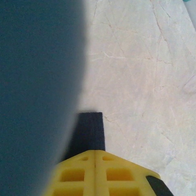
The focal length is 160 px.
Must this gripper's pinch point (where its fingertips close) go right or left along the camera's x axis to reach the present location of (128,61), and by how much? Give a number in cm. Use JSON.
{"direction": "right", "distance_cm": 2.4}

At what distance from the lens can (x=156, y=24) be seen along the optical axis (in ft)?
0.439

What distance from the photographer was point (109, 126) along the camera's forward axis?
116mm

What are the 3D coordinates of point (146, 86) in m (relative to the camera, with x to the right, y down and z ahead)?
(0.040, -0.010, 0.133)

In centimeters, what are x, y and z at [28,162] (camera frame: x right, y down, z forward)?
(-3.9, 3.7, 8.9)

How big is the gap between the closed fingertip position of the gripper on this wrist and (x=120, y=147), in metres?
0.036

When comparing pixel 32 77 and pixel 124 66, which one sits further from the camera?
pixel 124 66

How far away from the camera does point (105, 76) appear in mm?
111

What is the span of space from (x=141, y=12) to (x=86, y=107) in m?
0.085

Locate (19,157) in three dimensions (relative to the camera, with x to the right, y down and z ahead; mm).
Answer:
(-43, 33, 86)

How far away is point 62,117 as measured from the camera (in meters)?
0.097

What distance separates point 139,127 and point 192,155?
9.8cm

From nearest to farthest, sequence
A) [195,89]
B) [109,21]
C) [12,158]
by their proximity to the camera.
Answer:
[12,158] < [109,21] < [195,89]

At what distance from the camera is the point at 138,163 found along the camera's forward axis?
13.6 centimetres

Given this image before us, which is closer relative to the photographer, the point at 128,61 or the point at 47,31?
the point at 47,31

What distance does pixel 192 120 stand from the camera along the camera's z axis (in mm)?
175

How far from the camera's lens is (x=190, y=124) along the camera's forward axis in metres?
0.174

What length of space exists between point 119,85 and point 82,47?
0.038 meters

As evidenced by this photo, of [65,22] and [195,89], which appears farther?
[195,89]

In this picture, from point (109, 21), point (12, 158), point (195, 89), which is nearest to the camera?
point (12, 158)

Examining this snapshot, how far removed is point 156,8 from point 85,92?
0.095m

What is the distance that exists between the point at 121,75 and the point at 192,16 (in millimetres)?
105

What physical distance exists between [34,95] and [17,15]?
0.042 meters

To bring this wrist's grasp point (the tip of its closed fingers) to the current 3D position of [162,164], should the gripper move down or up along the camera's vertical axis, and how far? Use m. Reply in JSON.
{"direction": "down", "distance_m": 0.028}

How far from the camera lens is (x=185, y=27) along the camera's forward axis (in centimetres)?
15.6

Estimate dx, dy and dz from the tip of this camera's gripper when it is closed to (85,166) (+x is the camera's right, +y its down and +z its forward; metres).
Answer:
(-0.004, -0.005, -0.021)

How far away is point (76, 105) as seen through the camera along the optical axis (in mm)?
101
